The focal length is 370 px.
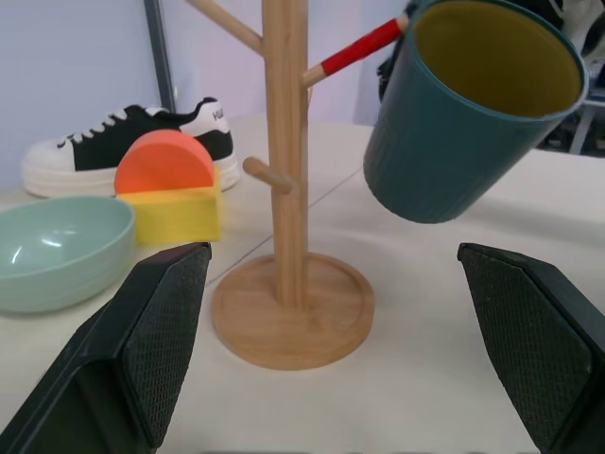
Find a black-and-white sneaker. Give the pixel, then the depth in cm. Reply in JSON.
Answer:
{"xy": [90, 152], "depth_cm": 45.2}

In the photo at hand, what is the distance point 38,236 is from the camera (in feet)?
1.102

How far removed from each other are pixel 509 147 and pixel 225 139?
1.249ft

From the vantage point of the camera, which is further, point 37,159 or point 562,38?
point 37,159

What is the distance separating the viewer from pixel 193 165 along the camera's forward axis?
387 mm

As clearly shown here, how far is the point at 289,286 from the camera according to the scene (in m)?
0.279

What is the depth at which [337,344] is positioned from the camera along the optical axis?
10.13 inches

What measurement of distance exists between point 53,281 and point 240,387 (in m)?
0.153

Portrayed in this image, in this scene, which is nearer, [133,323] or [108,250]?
[133,323]

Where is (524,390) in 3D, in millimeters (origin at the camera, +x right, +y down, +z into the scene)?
(44, 32, 74)

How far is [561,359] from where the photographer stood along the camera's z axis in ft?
0.206

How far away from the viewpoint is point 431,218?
0.765 feet

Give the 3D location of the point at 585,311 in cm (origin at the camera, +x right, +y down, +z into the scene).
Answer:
(5.0, 1.5, 6.5)

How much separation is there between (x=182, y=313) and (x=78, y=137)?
0.468 metres

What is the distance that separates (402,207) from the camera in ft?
0.754

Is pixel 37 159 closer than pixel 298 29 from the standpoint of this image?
No

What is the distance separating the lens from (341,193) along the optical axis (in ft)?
1.593

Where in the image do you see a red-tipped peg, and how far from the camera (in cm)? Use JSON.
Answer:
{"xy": [364, 48], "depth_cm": 19.5}
